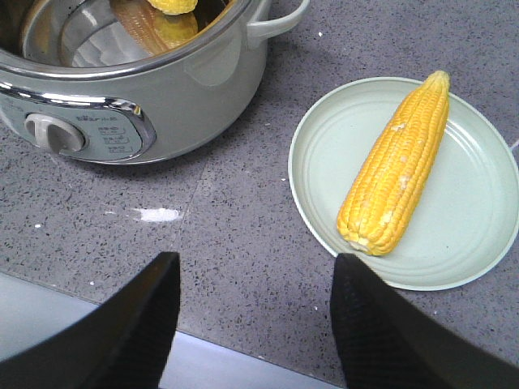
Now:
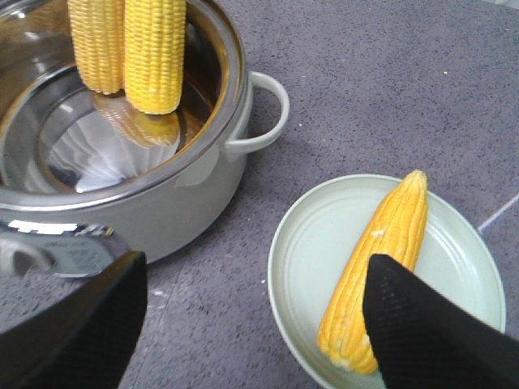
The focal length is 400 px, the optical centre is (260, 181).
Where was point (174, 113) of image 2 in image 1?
[193, 16]
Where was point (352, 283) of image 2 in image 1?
[371, 172]
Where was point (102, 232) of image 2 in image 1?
[130, 109]
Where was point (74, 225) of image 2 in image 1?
[102, 99]
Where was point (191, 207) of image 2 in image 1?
[214, 94]
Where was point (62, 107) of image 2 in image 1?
[81, 12]
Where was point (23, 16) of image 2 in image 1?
out of view
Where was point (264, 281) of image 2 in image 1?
[285, 179]
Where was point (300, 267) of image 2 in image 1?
[319, 166]
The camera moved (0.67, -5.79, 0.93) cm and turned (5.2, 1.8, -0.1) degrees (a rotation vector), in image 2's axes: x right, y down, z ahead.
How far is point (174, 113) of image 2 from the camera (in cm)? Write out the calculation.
Match in image 1: (193, 16)
Lens distortion: small
Corrected for the turn = (193, 16) rotated by (-5.2, -1.8, 0.1) degrees = (183, 56)
Disparity in y = 56 - 113 = -57 px
Pixels from centre = 56 - 181 = -125 px
Depth = (focal length * move down - pixels from centre * move ahead) / disparity = (400 * (-5.79) - (-125) * 0.93) / (-57) = (-2316 - (-116.25)) / (-57) = -2199.75 / (-57) = 38.6 cm
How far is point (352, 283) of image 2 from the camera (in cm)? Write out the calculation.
Match in image 1: (371, 172)
Lens distortion: small
Corrected for the turn = (371, 172) rotated by (-5.2, -1.8, 0.1) degrees = (358, 208)
Disparity in y = 208 - 283 = -75 px
Pixels from centre = 208 - 181 = 27 px
Depth = (focal length * move down - pixels from centre * move ahead) / disparity = (400 * (-5.79) - 27 * 0.93) / (-75) = (-2316 - 25.11) / (-75) = -2341.11 / (-75) = 31.2 cm
